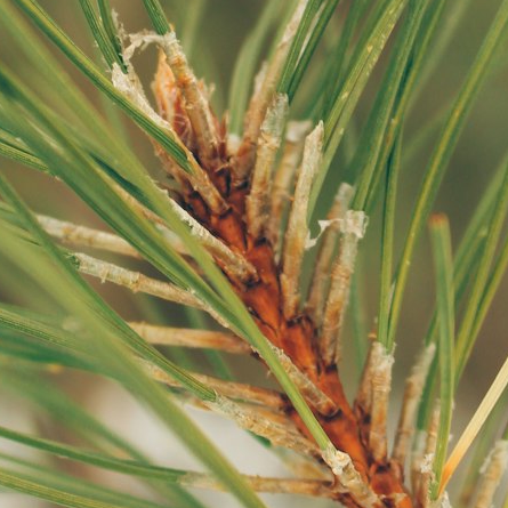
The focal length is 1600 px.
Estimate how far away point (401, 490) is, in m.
0.11
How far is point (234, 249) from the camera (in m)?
0.11
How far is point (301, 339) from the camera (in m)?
0.11
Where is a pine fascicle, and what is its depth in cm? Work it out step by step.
Pixel: (299, 219)
Edges: (285, 315), (317, 122)
Size in the image = sqrt((317 - 285)^2 + (315 - 122)^2) = 196 px
Real size ≈ 1.3 cm
Distance from the camera = focal length * real size / size in the image = 1600 * 1.3 / 196 = 10.6 cm
